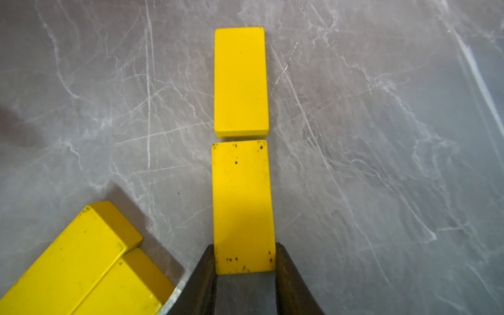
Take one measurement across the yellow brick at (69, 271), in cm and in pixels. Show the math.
Physical size ≈ 2.9 cm
Endpoints: (46, 249), (89, 291)
Size in pixels = sqrt((89 - 46)^2 + (291 - 249)^2) = 60 px
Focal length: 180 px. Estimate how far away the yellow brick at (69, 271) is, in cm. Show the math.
Depth = focal length * physical size / size in pixels = 180 * 2.9 / 60 = 8.7 cm
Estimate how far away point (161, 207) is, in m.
0.105
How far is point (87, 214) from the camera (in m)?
0.090
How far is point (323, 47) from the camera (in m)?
0.123
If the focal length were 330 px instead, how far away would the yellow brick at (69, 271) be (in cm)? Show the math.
Depth = focal length * physical size / size in pixels = 330 * 2.9 / 60 = 15.9 cm
